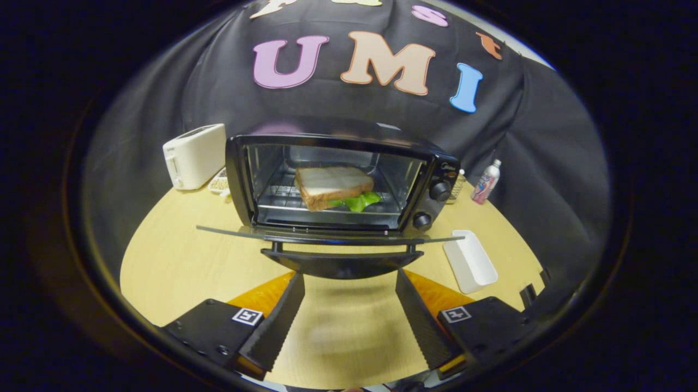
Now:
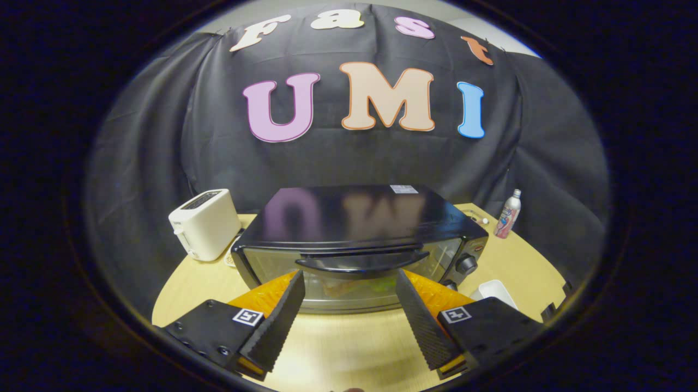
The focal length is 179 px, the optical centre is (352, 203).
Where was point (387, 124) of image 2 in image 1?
[382, 82]
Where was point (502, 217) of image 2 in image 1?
[480, 182]
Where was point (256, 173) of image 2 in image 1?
[251, 116]
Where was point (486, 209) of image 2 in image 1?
[467, 179]
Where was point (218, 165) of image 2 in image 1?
[216, 107]
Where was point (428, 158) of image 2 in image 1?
[416, 119]
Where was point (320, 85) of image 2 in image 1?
[328, 46]
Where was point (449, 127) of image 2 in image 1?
[441, 96]
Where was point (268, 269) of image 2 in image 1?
[257, 161]
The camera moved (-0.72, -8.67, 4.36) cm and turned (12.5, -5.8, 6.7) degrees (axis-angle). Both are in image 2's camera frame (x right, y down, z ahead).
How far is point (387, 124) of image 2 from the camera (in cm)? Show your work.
Match in image 1: (382, 82)
Lens distortion: too large to triangulate
Estimated depth ≈ 57.0 cm
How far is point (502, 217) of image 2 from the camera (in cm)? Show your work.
Match in image 1: (480, 182)
Lens distortion: too large to triangulate
Estimated depth ≈ 44.8 cm
